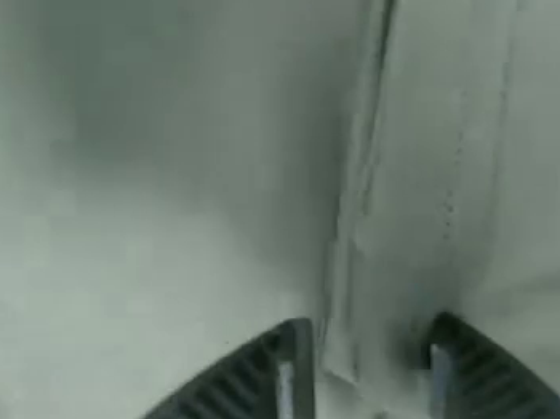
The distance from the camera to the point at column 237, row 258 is 15 cm.
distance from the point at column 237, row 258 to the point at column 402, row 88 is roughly 5 cm
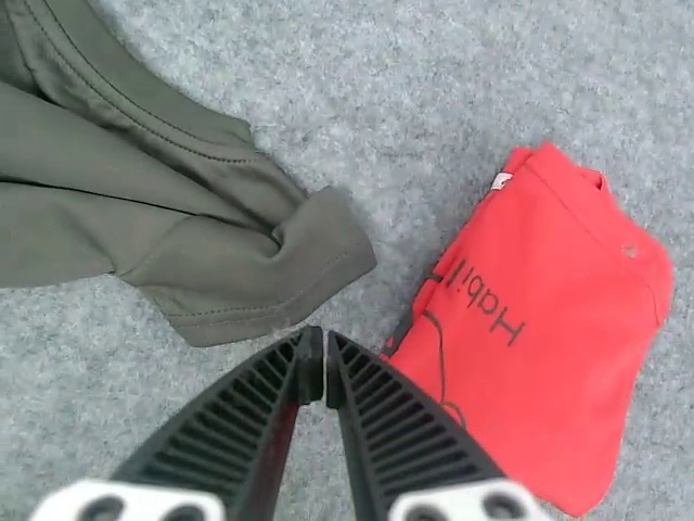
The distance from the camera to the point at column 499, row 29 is 30 cm.
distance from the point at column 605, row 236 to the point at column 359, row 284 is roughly 14 cm
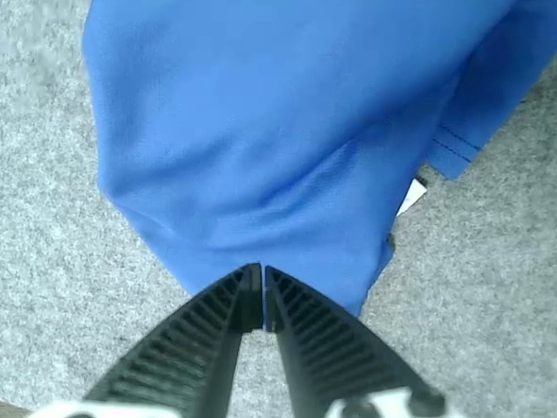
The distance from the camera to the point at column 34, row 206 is 28 cm.
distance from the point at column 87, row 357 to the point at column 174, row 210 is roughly 15 cm
